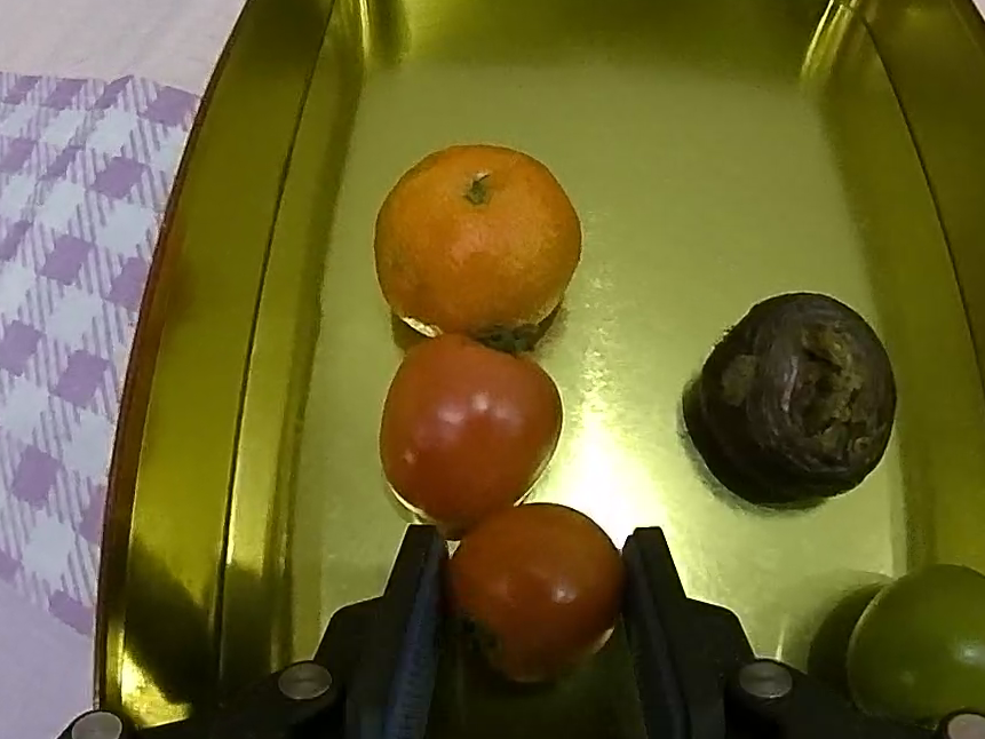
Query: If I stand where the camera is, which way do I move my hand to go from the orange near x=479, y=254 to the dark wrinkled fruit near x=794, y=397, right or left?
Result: Right.
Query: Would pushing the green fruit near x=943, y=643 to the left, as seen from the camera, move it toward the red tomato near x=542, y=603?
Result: Yes.
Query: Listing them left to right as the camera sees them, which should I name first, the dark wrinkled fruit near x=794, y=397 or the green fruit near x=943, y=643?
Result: The dark wrinkled fruit.
